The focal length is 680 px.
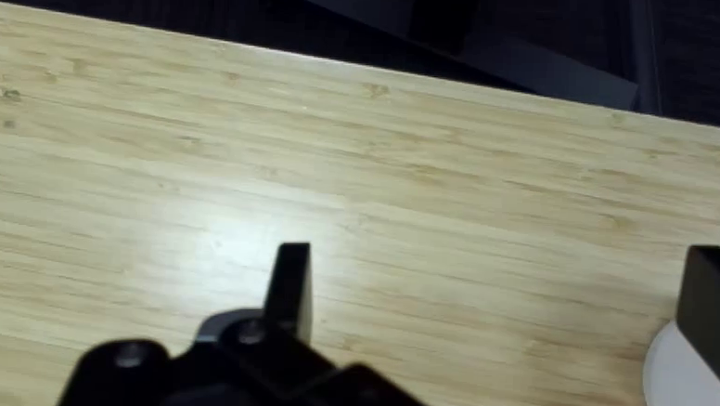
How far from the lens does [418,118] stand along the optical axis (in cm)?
31.9

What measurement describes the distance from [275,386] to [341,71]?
24.1 cm

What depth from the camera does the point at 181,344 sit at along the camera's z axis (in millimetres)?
312

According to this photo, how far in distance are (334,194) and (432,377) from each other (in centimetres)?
9.4

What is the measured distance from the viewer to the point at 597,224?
309 millimetres

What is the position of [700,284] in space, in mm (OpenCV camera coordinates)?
(76, 18, 151)

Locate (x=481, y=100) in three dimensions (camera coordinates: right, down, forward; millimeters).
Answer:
(57, -48, 318)

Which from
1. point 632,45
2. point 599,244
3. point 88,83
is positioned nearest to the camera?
point 599,244

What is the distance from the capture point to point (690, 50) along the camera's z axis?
3.521 ft

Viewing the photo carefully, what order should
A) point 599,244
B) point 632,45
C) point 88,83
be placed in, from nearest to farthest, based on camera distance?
point 599,244 < point 88,83 < point 632,45

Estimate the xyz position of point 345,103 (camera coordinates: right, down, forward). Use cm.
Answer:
(-0.7, -4.7, 32.1)

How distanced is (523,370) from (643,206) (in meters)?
0.092

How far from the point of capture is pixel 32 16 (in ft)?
1.096

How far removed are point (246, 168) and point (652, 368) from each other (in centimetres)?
19.8

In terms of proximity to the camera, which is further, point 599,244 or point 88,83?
point 88,83

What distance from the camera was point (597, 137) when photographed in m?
0.313

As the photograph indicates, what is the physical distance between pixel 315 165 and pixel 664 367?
0.562 feet

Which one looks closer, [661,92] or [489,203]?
[489,203]

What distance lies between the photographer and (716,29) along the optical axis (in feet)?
3.525

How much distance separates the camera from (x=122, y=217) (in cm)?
31.9

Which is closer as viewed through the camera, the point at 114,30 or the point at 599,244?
the point at 599,244

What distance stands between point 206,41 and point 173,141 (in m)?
0.051

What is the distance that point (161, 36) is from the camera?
12.99 inches
